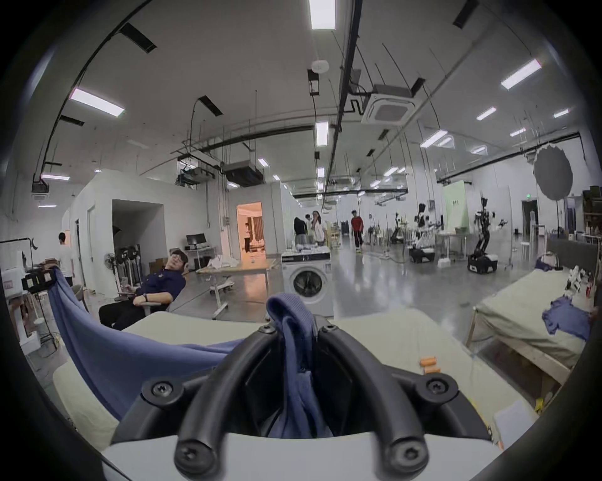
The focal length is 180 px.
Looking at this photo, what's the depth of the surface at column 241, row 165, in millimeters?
I'd say 5507 millimeters.

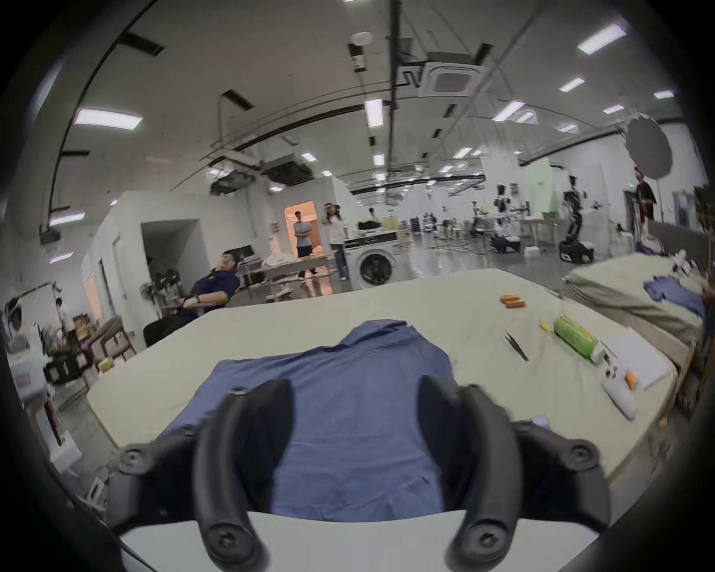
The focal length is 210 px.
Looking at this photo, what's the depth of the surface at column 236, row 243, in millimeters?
I'd say 6042 millimeters.

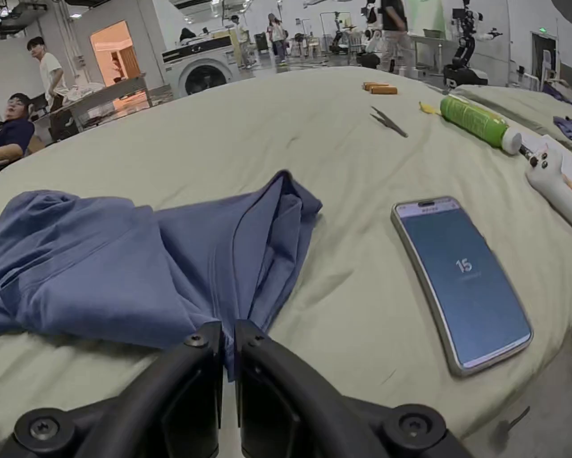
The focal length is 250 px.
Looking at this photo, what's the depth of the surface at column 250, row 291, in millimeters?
I'd say 159 millimeters.

